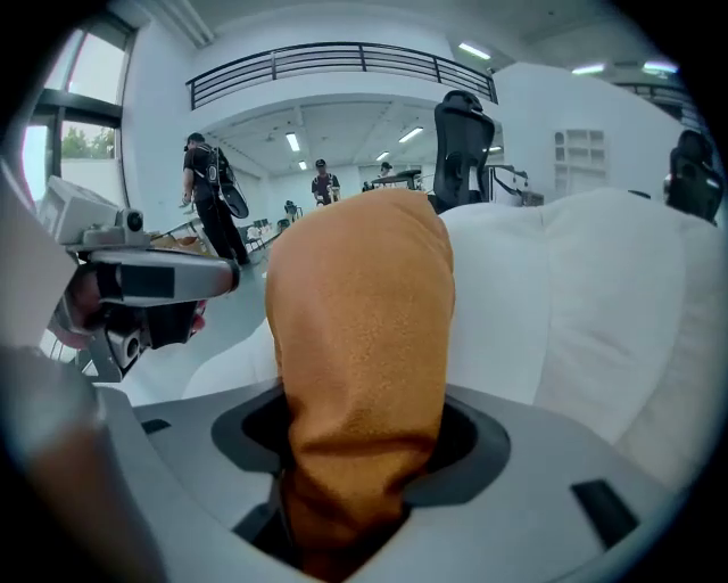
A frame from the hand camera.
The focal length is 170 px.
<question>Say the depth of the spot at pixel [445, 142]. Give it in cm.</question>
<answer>72.9</answer>
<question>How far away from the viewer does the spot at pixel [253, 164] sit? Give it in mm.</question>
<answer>4307</answer>
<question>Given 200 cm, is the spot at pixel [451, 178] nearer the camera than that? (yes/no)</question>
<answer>yes</answer>
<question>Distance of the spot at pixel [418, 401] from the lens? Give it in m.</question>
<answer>0.137</answer>
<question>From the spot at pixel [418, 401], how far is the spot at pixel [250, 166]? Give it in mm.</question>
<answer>6928</answer>
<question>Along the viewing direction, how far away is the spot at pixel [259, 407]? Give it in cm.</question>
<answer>14.0</answer>
